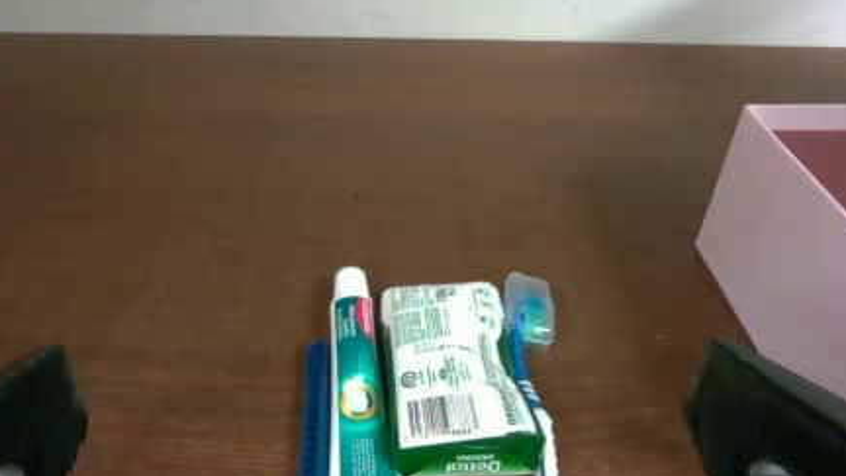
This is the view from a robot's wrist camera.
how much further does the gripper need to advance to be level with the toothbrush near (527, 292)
19 cm
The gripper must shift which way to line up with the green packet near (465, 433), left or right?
Right
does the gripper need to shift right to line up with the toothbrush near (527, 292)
Yes
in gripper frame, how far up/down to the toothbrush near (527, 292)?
Down 13 cm
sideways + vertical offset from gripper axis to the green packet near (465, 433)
Right 3 cm and down 12 cm
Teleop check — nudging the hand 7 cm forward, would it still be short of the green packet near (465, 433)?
Yes
